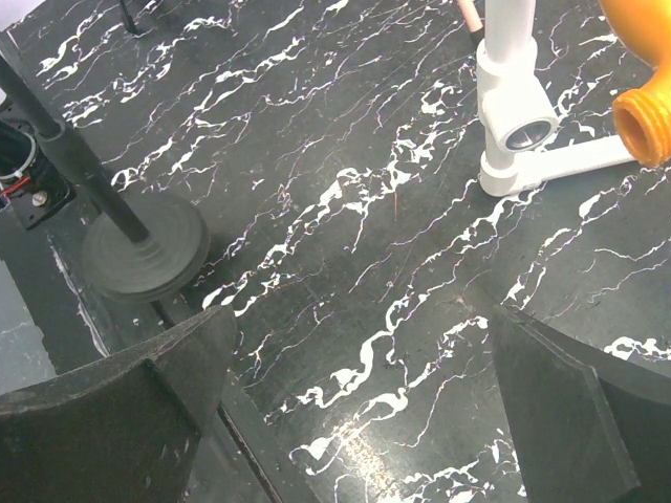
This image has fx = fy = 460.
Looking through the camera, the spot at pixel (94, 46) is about 63.8 centimeters away.
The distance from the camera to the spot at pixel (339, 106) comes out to 49.3 centimeters.
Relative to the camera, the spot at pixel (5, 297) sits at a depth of 53.0 centimeters.
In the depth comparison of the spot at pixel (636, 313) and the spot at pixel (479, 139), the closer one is the spot at pixel (636, 313).
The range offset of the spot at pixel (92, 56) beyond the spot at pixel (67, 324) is 13.8 centimeters.
